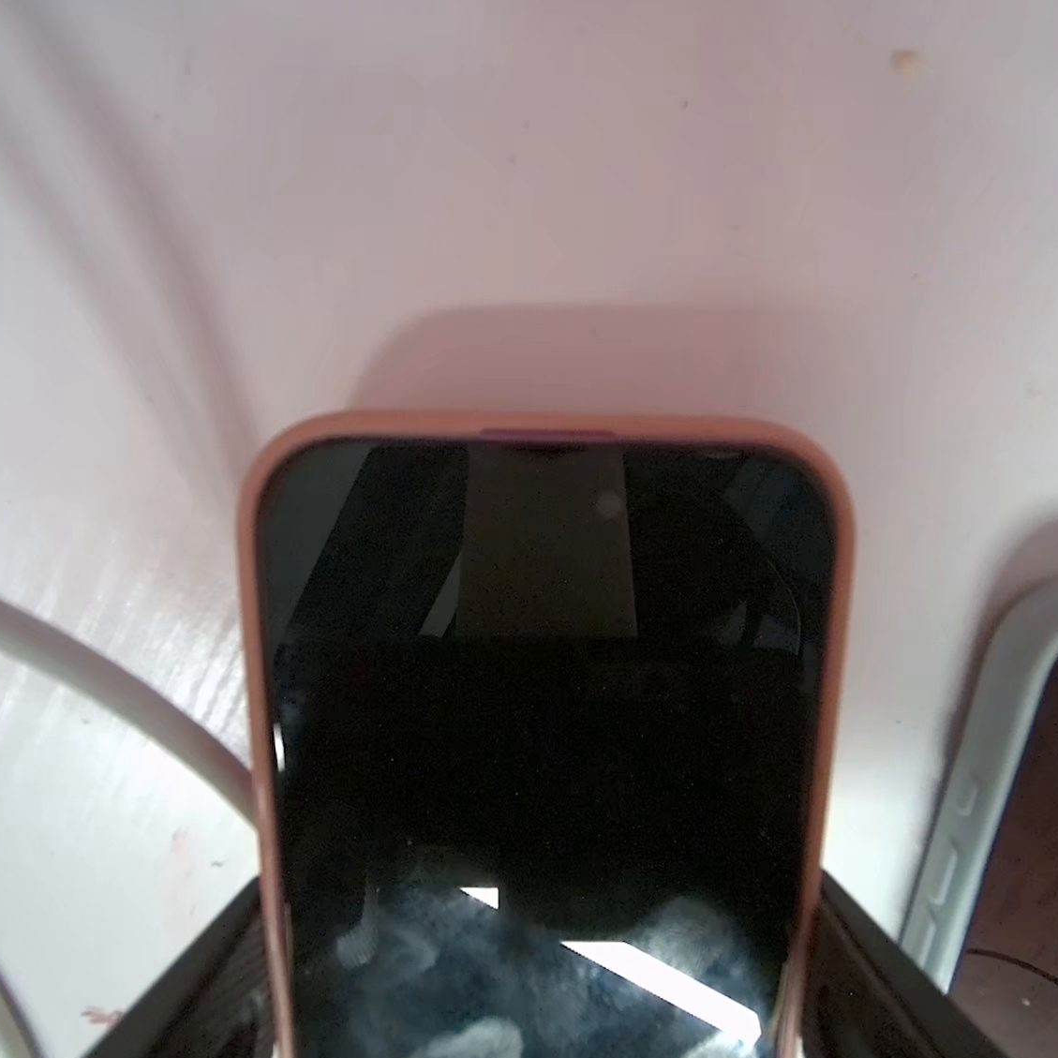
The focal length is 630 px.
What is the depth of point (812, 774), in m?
0.082
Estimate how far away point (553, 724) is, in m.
0.079
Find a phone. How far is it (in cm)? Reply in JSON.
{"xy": [546, 607], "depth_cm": 7.7}
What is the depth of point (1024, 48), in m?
0.086
